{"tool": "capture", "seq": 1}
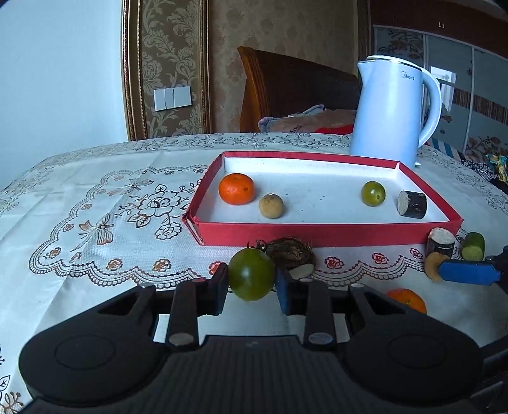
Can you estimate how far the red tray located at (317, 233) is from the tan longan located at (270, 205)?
roughly 6.5 centimeters
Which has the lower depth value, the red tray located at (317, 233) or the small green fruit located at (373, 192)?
the red tray
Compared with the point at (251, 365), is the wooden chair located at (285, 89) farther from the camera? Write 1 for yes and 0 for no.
1
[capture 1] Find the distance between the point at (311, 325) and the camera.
roughly 6.8 centimeters
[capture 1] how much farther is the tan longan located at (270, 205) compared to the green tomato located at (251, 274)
roughly 12.3 centimeters
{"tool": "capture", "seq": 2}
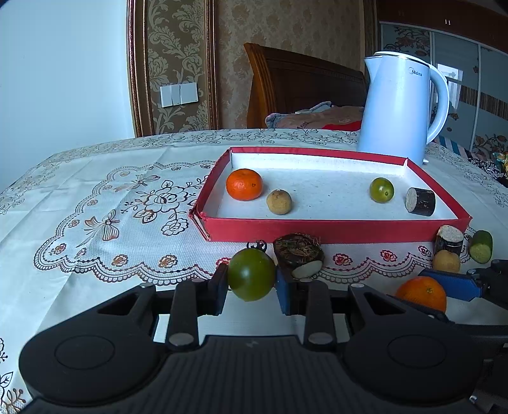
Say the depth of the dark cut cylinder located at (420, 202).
roughly 24.5 centimeters
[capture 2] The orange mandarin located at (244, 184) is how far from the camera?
roughly 27.8 centimeters
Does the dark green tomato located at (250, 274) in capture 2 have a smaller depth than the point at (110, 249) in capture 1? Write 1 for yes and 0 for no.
1
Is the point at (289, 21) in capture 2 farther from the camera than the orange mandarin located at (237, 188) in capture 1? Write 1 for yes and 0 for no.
1
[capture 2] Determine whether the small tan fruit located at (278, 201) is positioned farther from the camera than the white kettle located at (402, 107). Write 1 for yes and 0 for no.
0
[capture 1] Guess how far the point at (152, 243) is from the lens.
roughly 23.3 centimeters
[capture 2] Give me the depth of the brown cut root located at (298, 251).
roughly 18.6 centimeters
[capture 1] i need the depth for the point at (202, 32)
roughly 83.9 centimeters
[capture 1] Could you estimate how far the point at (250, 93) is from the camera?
roughly 114.4 centimeters
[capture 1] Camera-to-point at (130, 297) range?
roughly 8.5 centimeters
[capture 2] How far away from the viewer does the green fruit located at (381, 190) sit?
roughly 27.1 centimeters
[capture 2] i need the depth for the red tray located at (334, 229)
roughly 21.1 centimeters
